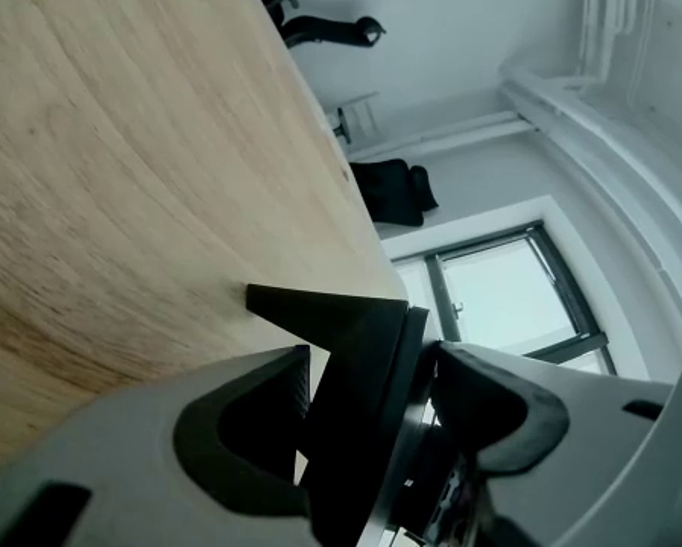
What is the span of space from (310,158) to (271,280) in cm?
18.7

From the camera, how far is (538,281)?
126.0 cm

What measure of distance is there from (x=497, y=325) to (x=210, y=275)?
1634 millimetres

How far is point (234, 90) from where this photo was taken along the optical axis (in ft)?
0.482

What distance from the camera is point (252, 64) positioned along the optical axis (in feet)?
0.560

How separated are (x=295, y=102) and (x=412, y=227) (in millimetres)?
1339

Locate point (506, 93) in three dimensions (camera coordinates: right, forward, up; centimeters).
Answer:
(144.9, 132.5, 155.1)

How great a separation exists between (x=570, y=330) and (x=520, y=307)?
35.7 cm

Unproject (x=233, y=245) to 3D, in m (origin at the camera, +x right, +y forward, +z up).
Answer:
(-0.067, 0.136, 0.016)

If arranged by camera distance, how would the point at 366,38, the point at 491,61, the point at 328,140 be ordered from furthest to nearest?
the point at 491,61 > the point at 366,38 > the point at 328,140

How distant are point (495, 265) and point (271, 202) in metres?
1.746

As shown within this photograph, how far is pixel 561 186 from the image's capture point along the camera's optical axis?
111.6 cm

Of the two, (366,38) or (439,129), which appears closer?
(366,38)

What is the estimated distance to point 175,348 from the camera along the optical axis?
0.092m

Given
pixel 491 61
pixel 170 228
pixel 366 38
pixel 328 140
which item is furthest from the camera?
pixel 491 61

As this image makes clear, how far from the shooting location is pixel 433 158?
1.750m

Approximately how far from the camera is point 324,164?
0.319m

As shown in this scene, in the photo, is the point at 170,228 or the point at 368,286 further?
the point at 368,286

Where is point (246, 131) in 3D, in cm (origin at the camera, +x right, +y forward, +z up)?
(-8.0, 16.0, 11.2)

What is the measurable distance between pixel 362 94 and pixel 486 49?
1.167m

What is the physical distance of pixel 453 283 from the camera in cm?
157.0

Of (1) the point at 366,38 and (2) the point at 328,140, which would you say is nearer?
(2) the point at 328,140

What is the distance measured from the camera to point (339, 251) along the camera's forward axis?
306 millimetres
